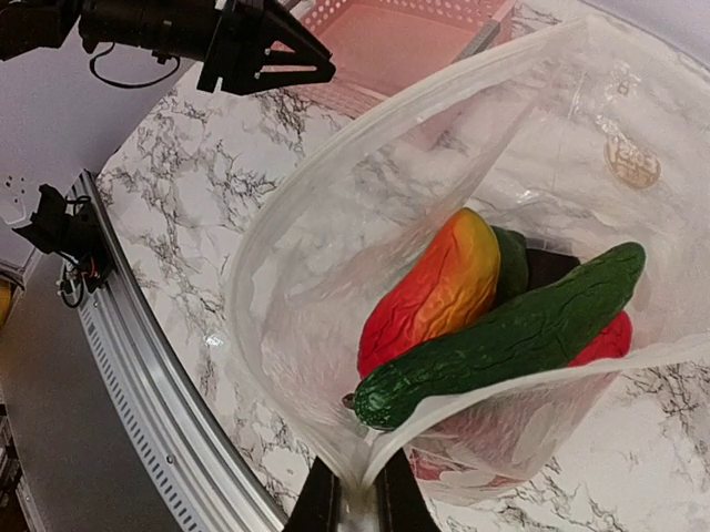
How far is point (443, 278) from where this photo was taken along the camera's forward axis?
0.172 metres

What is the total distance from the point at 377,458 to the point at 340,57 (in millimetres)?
509

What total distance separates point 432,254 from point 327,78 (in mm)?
184

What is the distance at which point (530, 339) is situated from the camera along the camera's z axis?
14.7 cm

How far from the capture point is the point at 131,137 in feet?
2.028

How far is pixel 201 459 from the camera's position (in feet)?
1.187

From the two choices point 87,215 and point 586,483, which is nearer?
point 586,483

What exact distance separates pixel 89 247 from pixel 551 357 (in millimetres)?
637

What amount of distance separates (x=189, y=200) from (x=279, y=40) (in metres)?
0.309

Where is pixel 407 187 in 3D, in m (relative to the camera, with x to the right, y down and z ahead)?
(0.061, -0.075, 0.372)

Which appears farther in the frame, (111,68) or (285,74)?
(111,68)

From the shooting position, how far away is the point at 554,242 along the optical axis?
1.018ft

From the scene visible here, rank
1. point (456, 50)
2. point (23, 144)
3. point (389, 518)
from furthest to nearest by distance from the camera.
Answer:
point (23, 144)
point (456, 50)
point (389, 518)

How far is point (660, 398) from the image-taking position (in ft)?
0.757

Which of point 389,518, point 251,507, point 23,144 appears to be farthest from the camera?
point 23,144

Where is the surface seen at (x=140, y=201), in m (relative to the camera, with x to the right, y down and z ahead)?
(-0.321, -0.097, 0.536)

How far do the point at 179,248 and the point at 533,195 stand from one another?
0.420 meters

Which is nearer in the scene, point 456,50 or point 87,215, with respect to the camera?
point 456,50

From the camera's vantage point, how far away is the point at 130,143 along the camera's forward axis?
2.008 feet

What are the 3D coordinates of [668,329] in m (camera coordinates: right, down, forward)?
(0.273, 0.056, 0.241)

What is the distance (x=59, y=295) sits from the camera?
55.9 cm

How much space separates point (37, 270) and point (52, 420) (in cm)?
33.1

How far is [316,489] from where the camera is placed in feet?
0.221
